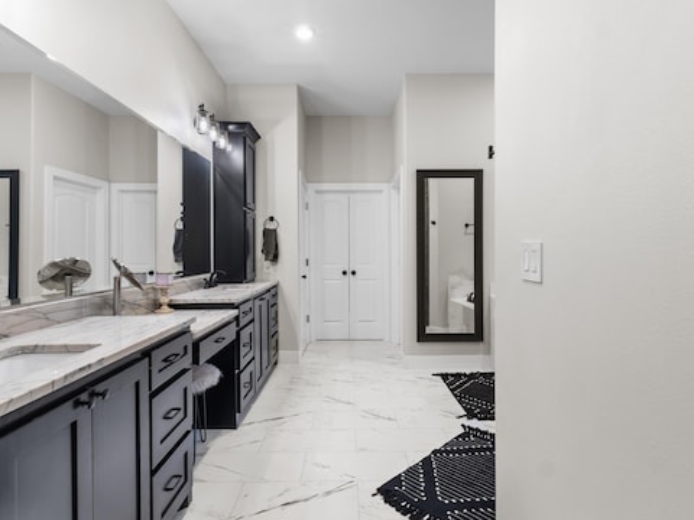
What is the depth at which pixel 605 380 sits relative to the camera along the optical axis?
0.89m

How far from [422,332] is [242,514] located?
9.05ft

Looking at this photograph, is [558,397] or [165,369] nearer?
[558,397]

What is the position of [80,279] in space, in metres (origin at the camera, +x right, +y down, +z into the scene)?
(-1.29, 0.09, 2.09)

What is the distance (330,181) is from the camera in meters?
5.59

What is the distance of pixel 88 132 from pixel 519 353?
2186mm

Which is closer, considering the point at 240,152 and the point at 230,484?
the point at 230,484

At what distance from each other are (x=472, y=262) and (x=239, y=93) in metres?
3.00

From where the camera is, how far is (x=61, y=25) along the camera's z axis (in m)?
1.92

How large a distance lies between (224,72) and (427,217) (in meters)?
2.47

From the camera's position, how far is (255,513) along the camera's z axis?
195 centimetres

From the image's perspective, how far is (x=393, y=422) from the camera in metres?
3.00

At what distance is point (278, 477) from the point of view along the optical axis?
226 centimetres

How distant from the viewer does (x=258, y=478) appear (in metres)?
2.24

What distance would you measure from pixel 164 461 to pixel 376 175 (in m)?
4.47

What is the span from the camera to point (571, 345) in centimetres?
103

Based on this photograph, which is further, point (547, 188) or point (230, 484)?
point (230, 484)

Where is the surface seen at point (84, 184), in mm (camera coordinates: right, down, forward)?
(-1275, -369, 2092)

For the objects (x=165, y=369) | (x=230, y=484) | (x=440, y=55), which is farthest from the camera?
(x=440, y=55)

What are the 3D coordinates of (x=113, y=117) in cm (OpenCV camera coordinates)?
(-126, -77, 233)

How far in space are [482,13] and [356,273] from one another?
3323mm

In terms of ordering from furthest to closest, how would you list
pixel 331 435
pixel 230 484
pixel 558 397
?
1. pixel 331 435
2. pixel 230 484
3. pixel 558 397

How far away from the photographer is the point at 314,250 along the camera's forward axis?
5.71 metres
